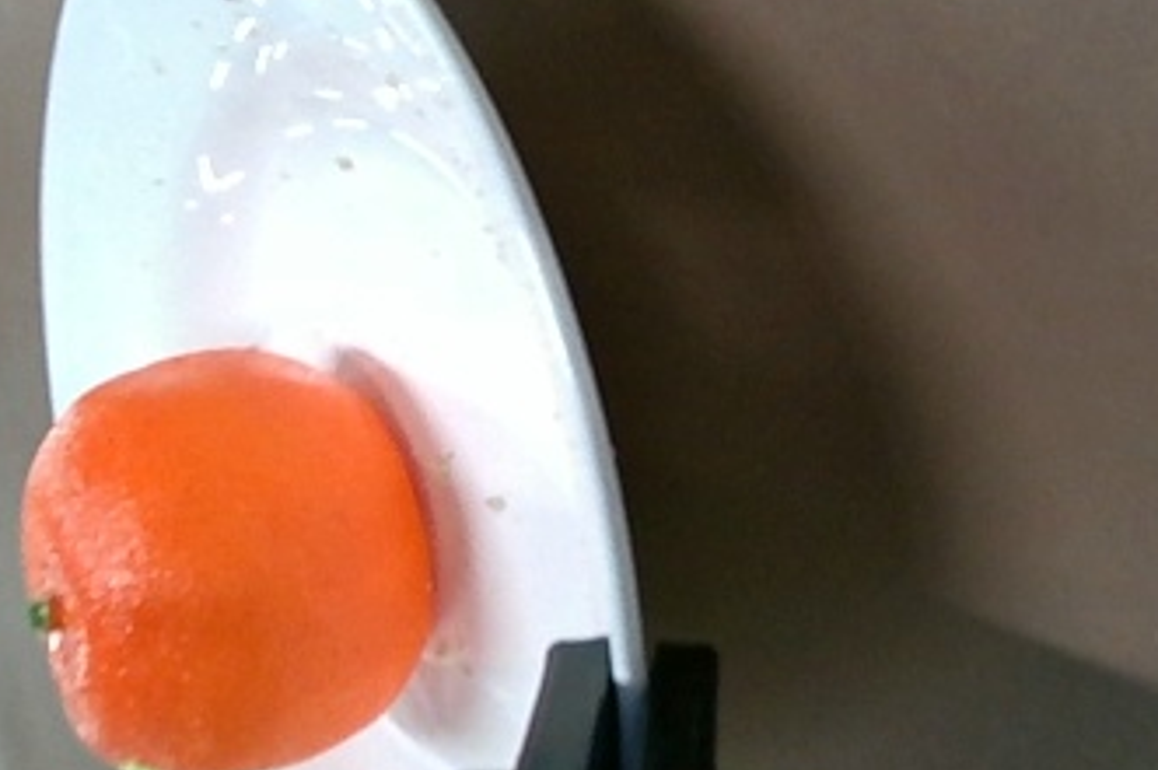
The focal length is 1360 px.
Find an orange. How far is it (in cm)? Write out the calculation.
Pixel: (225, 554)
Edges: (175, 357), (277, 764)
Apparent size = sqrt((277 - 175)**2 + (764 - 357)**2) = 420 px
Physical size ~ 6.9 cm
Distance from the camera = focal length * physical size / apparent size = 1360 * 6.9 / 420 = 22.3 cm
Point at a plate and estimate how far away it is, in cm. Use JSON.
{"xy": [281, 169], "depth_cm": 23.5}
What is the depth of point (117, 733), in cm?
21.1
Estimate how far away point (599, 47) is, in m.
0.198
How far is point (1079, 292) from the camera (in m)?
0.151
